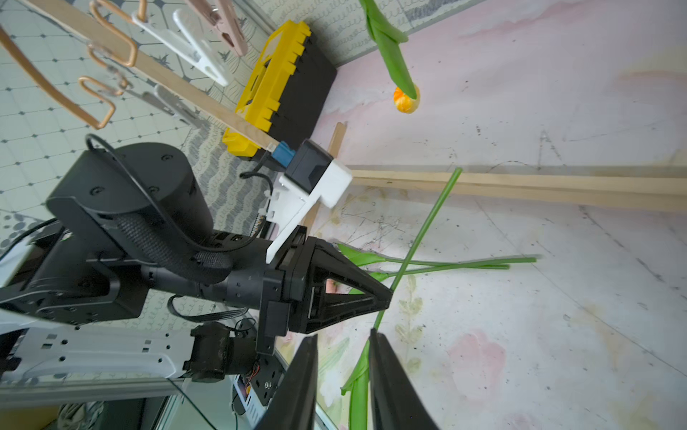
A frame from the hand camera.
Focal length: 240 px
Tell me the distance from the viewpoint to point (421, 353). approximately 30.4 cm
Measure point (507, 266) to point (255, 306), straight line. approximately 26.9 cm
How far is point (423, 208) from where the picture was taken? approximately 37.3 cm
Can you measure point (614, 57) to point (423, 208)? approximately 26.3 cm
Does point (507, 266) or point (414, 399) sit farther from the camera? point (507, 266)
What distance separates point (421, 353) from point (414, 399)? approximately 28.4 cm
